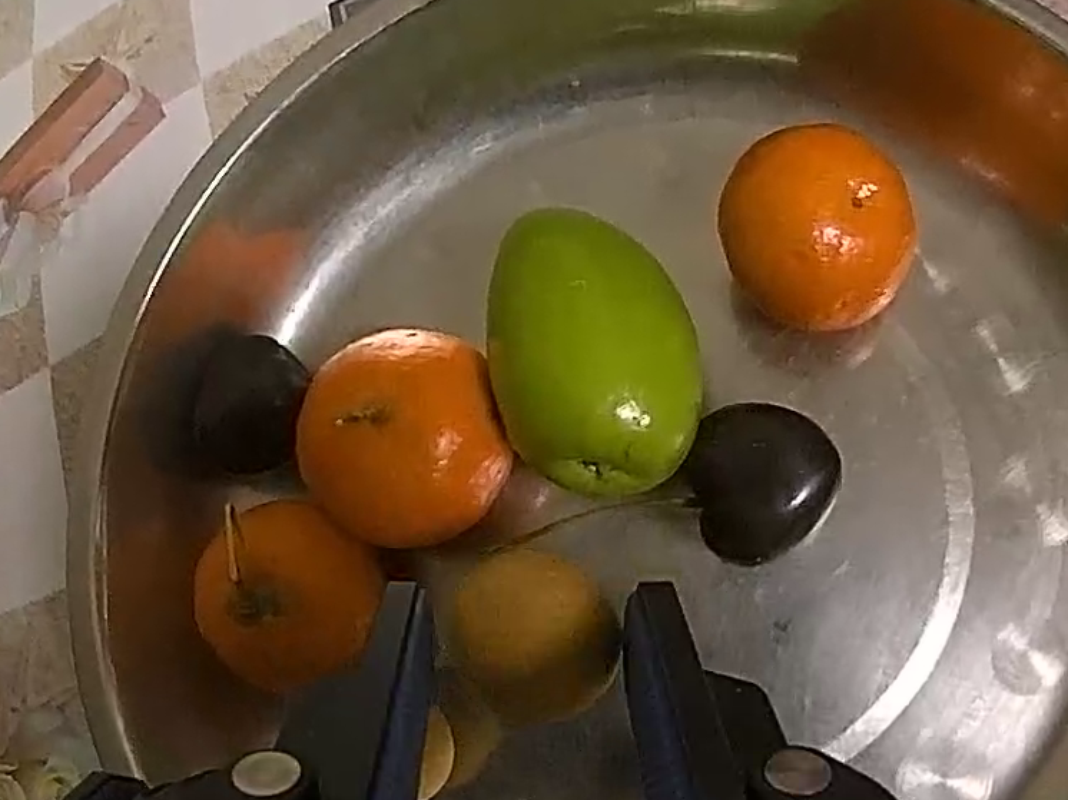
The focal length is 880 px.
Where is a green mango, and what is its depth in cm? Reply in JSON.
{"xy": [591, 347], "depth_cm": 13.8}
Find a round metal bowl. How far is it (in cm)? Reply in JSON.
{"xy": [1052, 586], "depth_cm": 13.8}
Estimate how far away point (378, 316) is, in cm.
18.8
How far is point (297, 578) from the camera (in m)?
0.150
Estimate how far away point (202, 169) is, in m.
0.177
